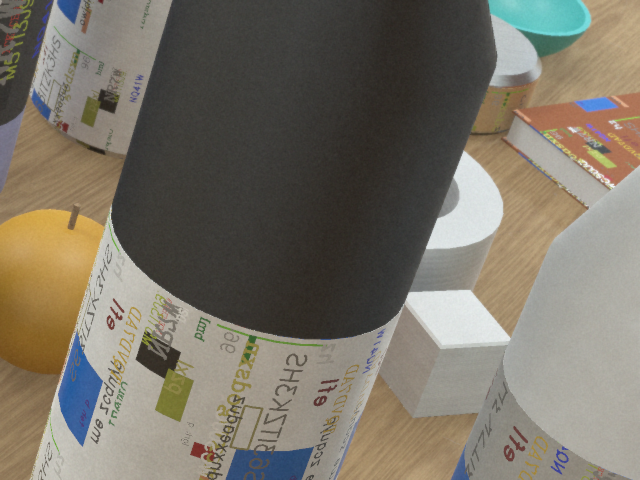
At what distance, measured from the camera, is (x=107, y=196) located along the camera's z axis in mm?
925

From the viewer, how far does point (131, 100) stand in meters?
0.932

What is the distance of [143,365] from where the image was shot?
1.966ft

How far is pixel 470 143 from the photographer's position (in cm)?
106.9

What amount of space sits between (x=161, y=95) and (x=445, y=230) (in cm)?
32.4

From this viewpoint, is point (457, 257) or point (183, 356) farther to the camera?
point (457, 257)

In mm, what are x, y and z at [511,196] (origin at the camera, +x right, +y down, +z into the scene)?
(91, -21, 1035)

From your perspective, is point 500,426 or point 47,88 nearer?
point 500,426

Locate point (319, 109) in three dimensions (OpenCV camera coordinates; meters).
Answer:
(0.000, -0.033, 0.549)

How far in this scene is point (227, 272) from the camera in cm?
57.6

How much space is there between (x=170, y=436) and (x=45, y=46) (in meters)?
0.380

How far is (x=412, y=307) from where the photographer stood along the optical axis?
85.2cm

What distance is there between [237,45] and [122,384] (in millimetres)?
111

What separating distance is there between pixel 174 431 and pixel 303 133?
3.98 inches

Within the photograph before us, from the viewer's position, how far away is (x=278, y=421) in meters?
0.602

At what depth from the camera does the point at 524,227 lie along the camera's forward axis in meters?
1.013
